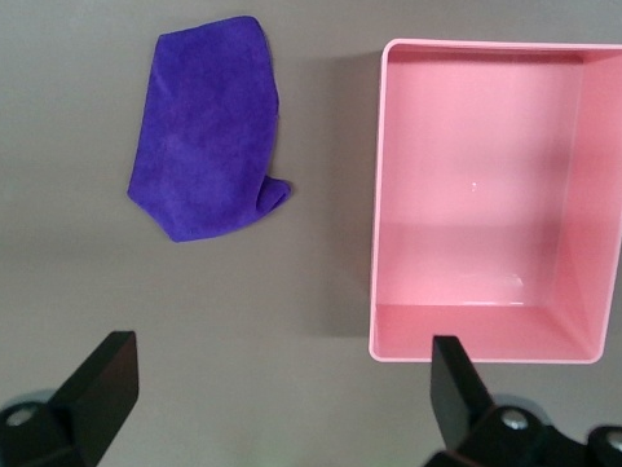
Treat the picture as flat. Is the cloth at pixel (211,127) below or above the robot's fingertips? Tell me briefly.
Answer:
In the picture, the cloth at pixel (211,127) is above the robot's fingertips.
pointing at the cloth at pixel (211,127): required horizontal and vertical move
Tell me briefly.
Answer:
0.108 m to the left and 0.053 m up.
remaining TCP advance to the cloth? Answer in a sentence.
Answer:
That'd be 0.400 m.
